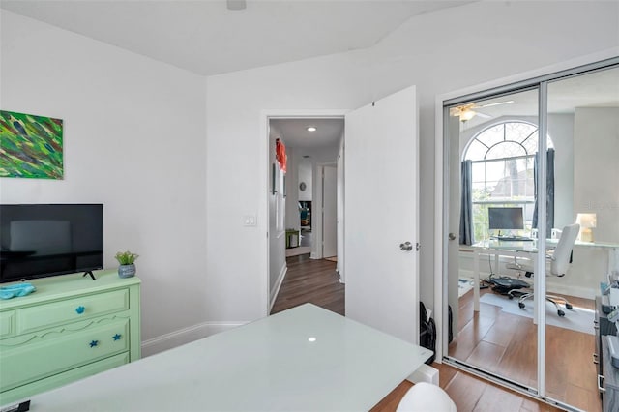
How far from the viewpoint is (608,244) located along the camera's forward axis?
162 cm

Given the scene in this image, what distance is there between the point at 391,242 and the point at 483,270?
30.0 inches

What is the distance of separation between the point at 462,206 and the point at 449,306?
80 cm

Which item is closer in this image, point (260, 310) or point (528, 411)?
point (528, 411)

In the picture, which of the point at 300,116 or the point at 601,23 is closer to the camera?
the point at 601,23

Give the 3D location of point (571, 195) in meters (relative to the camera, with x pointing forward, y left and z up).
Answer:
(1.73, -1.60, 0.06)

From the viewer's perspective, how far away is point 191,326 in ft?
8.48

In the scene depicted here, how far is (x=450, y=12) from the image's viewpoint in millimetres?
2088

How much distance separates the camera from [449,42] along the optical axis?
2.10 meters

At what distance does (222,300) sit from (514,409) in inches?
90.3

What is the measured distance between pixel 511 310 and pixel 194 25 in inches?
121

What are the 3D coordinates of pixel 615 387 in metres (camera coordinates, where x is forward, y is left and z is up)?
(1.09, -1.19, -0.70)

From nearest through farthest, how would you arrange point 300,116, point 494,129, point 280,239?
point 494,129 → point 300,116 → point 280,239

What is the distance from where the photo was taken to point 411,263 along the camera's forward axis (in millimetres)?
2000

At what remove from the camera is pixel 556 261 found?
176 cm

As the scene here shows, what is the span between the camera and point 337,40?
7.75 ft

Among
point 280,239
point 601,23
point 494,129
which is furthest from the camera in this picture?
point 280,239

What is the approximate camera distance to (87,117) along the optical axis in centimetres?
205

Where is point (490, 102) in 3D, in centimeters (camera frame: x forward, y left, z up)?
(204, -131, 75)

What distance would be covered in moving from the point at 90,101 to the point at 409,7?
2.44 meters

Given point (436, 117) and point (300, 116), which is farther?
point (300, 116)

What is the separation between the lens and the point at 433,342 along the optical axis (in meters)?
2.13

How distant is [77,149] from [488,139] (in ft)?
9.80
